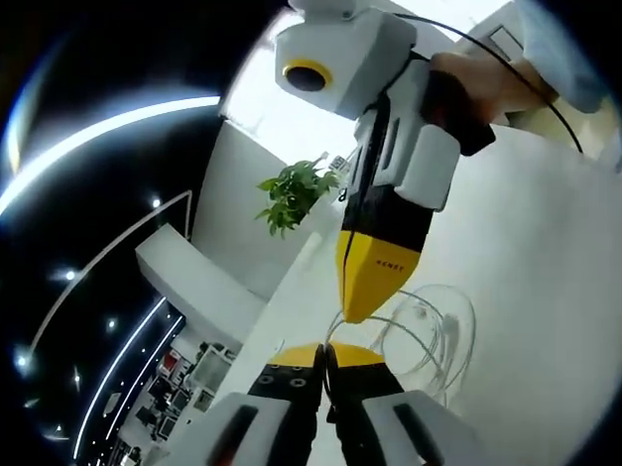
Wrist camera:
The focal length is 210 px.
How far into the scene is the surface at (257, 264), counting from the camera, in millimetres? 3083 mm.
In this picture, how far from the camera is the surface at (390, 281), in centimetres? 8.9 cm.
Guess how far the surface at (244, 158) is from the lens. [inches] 92.0 in.
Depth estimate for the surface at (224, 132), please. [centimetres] 224.5 cm.
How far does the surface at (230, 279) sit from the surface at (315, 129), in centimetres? 208.5 cm.
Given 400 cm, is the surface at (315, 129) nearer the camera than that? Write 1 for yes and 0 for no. 1
